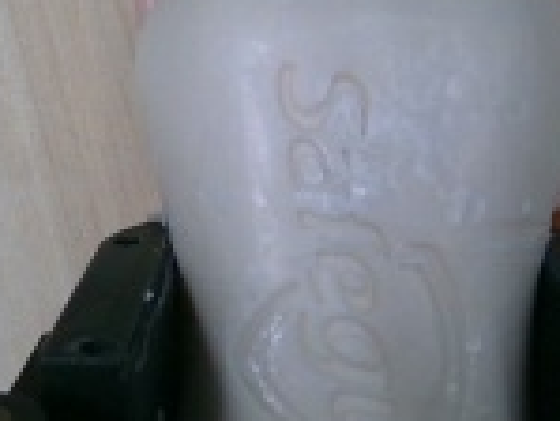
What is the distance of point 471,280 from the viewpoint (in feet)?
0.247

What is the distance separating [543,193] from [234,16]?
0.034 meters

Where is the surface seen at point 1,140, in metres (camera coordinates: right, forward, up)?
(-0.054, 0.157, 0.013)

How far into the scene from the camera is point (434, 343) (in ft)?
0.241

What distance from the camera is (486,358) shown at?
0.076m

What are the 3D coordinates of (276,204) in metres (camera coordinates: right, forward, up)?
(0.000, 0.074, 0.000)

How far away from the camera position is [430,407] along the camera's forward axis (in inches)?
2.87

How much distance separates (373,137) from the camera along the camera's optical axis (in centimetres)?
7.3

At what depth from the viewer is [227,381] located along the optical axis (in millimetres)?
75

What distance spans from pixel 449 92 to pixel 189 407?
3.9cm

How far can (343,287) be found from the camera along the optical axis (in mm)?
73

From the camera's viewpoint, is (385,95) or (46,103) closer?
(385,95)

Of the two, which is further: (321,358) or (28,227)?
(28,227)

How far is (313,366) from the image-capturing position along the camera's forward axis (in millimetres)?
73

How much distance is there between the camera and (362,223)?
7.3 centimetres

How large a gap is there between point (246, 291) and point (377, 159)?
1.7 centimetres

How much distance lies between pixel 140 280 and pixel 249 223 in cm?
1.3

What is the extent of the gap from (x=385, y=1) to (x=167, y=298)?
0.113 feet

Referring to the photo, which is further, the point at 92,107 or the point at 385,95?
the point at 92,107

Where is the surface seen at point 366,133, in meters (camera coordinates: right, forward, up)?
(0.008, 0.073, 0.007)
